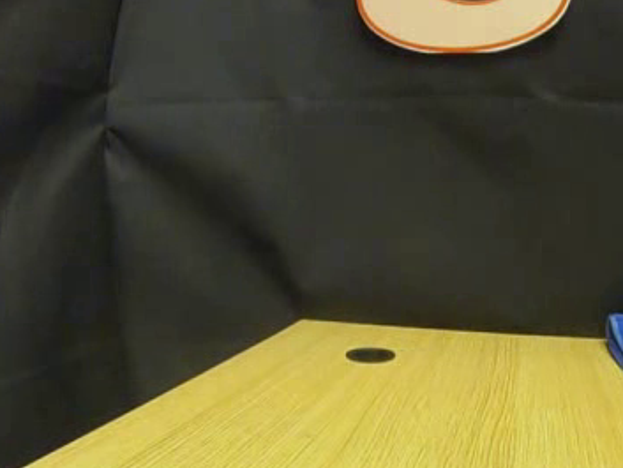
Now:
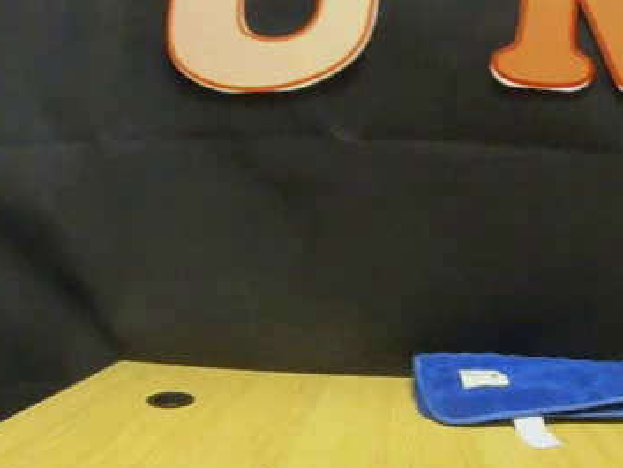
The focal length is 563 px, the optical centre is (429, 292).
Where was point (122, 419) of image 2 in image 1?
[328, 373]
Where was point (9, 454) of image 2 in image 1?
[215, 406]
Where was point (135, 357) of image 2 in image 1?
[318, 316]
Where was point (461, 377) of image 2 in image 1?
out of view
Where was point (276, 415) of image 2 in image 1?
[487, 371]
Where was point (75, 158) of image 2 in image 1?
[264, 115]
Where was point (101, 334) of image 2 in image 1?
[286, 292]
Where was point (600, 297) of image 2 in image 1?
out of view
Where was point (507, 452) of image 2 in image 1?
out of view
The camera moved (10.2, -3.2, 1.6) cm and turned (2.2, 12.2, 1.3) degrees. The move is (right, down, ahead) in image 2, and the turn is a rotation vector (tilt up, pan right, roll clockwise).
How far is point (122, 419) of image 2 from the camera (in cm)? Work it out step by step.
Match in image 1: (328, 373)
Lens distortion: too large to triangulate
Estimated depth ≈ 51.8 cm
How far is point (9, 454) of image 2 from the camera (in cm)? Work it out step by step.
Match in image 1: (215, 406)
Lens distortion: too large to triangulate
Estimated depth ≈ 38.1 cm
